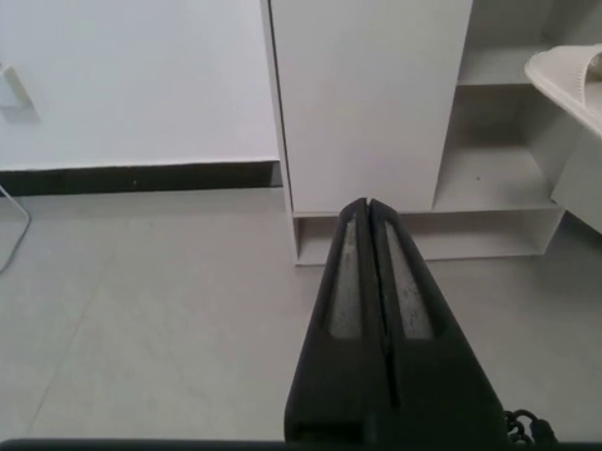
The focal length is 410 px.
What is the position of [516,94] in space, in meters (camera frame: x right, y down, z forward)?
(0.409, -0.250, 0.752)

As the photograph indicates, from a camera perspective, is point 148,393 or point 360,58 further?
point 148,393

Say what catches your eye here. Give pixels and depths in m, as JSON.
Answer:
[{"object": "grey floor", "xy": [123, 327], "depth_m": 0.679}]

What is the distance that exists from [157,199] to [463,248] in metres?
0.636

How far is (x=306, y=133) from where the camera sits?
1.818 ft

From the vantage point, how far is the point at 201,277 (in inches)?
29.29

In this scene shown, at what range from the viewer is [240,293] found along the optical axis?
715 millimetres

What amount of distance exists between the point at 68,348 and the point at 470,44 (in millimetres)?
804

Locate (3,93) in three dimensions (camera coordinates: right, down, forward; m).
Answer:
(-0.525, -0.234, 0.763)

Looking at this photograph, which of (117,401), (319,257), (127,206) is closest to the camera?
(117,401)

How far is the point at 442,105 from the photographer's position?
0.522 m

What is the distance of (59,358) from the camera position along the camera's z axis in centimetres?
64.6

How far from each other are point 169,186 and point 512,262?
0.716 meters

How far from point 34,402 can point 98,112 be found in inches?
20.15

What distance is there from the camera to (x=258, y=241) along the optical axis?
2.635ft

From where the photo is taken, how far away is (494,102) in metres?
0.766

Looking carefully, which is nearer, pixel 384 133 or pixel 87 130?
pixel 384 133

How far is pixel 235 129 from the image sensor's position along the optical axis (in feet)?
2.723
